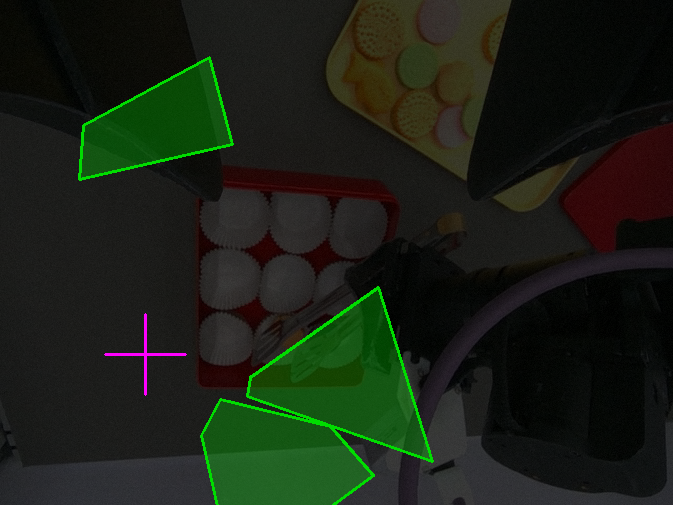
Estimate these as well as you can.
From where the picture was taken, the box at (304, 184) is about 405 millimetres away.
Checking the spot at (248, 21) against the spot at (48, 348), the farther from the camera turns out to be the spot at (48, 348).
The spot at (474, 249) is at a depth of 524 millimetres.
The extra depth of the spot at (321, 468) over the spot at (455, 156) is 167 millimetres.
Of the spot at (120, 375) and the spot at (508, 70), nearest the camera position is the spot at (508, 70).
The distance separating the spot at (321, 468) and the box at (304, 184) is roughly 458 millimetres.
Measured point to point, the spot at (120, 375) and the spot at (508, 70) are 561 millimetres apart.
